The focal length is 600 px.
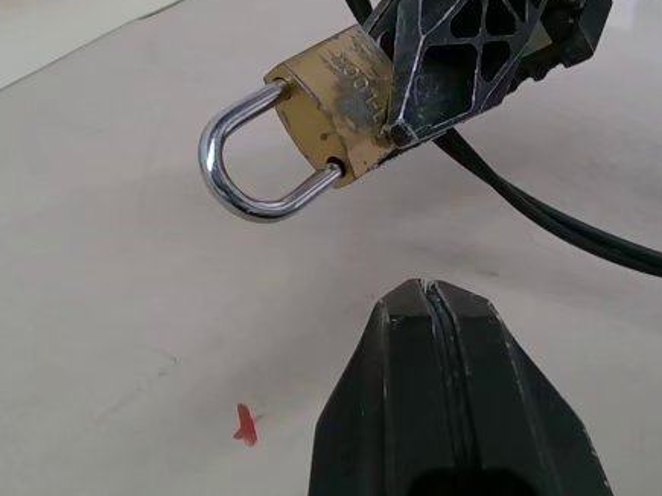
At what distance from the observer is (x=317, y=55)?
0.106m

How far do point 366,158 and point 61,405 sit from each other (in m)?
0.142

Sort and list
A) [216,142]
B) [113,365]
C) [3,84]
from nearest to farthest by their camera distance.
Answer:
[216,142]
[113,365]
[3,84]

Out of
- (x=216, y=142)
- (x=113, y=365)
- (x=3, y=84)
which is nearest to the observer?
(x=216, y=142)

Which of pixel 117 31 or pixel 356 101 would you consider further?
pixel 117 31

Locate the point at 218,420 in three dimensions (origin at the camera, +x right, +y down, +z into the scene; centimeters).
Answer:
(-3.6, 5.6, 19.4)

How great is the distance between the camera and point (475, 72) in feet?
0.361

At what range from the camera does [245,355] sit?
0.214 metres

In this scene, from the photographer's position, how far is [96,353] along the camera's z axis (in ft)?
0.686

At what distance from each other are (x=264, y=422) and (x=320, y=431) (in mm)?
130

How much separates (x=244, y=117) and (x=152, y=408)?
125 mm

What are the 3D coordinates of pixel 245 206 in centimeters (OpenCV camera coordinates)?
(-1.5, -0.7, 10.6)

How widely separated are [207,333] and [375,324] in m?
0.142

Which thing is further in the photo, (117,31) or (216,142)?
(117,31)

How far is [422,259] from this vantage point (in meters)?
0.253

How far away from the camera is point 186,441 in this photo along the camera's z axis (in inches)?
7.40

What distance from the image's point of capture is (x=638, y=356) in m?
0.230

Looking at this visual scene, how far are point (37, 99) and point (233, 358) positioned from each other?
196 mm

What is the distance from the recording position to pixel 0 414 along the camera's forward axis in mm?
189

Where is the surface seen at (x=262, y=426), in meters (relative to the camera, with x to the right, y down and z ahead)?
(-0.022, 0.058, 0.194)

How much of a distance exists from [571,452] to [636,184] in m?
0.300

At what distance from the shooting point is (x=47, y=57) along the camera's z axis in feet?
1.154

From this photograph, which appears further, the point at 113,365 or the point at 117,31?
the point at 117,31
